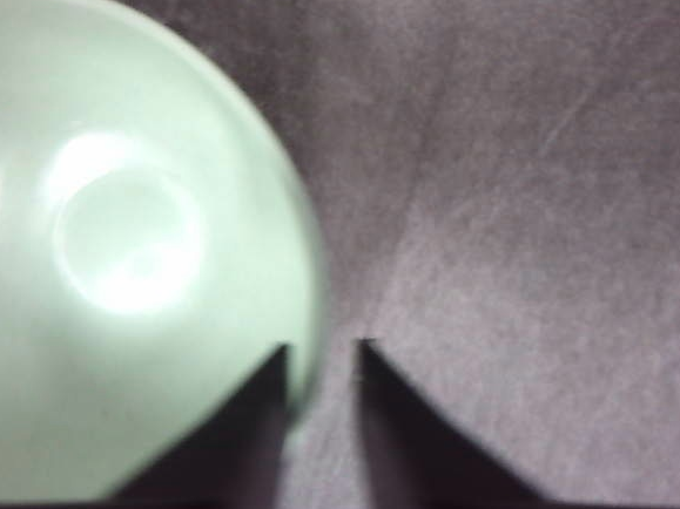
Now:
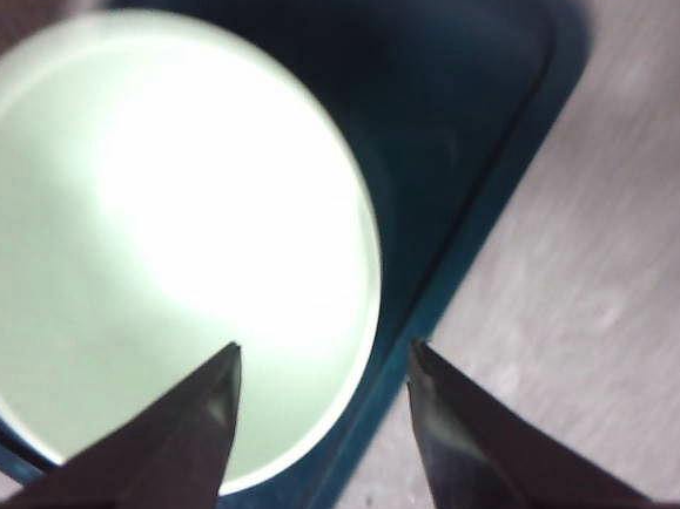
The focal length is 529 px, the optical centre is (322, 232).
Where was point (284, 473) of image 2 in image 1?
out of view
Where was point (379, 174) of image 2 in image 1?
out of view
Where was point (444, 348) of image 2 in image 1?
out of view
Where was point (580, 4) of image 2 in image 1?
out of view
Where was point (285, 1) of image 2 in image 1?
out of view
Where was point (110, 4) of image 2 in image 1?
out of view
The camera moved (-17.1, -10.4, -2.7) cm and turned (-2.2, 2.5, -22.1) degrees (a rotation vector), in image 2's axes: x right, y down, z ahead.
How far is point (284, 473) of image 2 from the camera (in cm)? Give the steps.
Same point in image 1: out of view, so can't triangulate
Depth ≈ 21.7 cm
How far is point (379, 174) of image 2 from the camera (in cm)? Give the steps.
Same point in image 1: out of view, so can't triangulate
Depth ≈ 19.4 cm
